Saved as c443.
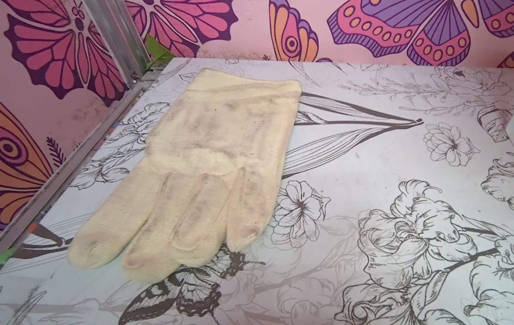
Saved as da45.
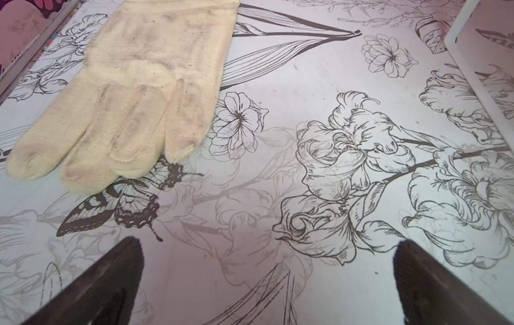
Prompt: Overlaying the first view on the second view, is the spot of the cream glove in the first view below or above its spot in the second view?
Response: Below

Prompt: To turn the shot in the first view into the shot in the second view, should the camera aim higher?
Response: No

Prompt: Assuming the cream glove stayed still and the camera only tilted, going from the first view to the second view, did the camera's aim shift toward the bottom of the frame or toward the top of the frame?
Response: Toward the bottom of the frame

